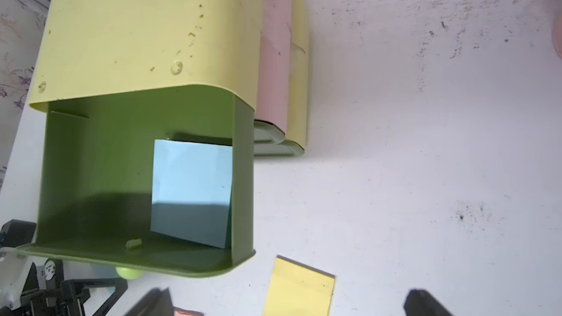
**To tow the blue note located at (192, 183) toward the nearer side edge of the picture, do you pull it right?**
No

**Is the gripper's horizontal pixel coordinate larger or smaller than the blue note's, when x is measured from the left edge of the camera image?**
Larger

